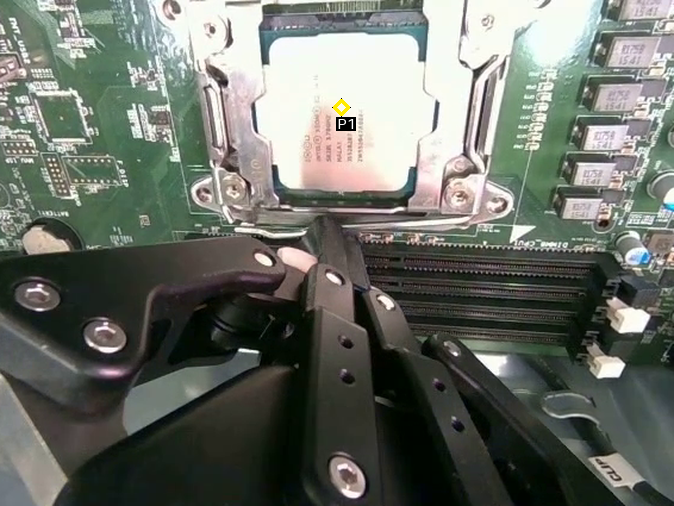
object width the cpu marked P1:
49 millimeters.
